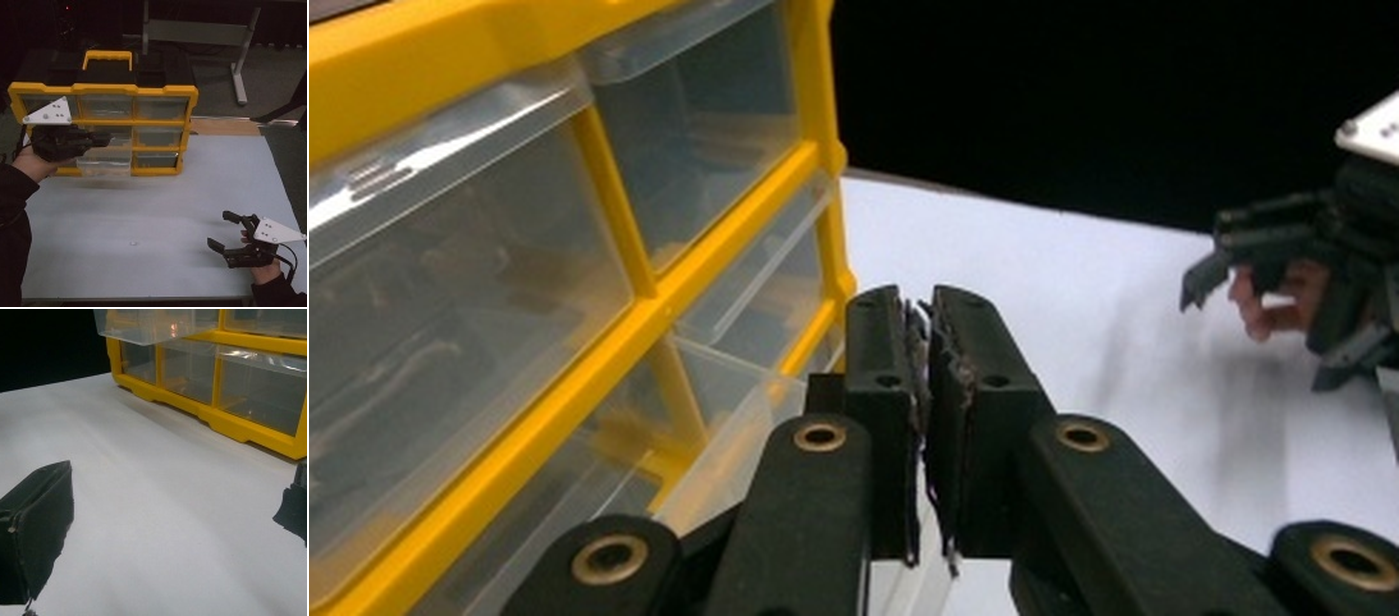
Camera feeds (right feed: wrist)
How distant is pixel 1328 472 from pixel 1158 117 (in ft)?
1.376

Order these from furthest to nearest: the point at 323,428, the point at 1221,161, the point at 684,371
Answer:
1. the point at 1221,161
2. the point at 684,371
3. the point at 323,428

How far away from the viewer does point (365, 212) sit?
4.53 inches

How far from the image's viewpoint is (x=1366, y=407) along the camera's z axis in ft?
1.377

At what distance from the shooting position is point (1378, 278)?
331mm

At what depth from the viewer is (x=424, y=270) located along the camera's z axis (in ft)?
0.467

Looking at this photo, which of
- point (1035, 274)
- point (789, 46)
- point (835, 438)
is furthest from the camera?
point (1035, 274)

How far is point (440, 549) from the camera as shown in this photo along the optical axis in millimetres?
152

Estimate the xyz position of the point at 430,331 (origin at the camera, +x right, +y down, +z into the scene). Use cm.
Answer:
(-10.1, 0.6, 14.6)

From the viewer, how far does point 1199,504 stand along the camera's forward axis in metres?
0.374

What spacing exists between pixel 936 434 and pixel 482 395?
13.0cm

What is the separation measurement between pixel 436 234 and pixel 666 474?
0.154 meters

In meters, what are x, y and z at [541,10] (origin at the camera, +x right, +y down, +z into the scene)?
(-0.070, -0.066, 0.139)

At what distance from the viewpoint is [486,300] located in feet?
0.518

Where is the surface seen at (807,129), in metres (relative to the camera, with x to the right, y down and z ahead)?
(-0.022, -0.083, 0.289)

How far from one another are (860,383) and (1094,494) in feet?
0.106

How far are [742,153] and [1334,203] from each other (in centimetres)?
33.9

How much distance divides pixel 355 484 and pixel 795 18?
222mm

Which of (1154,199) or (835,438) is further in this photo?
(1154,199)

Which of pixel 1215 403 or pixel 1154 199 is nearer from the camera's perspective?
pixel 1215 403

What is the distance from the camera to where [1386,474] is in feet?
1.246

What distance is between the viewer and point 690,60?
0.695 ft

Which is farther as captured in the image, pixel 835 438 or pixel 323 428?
pixel 323 428
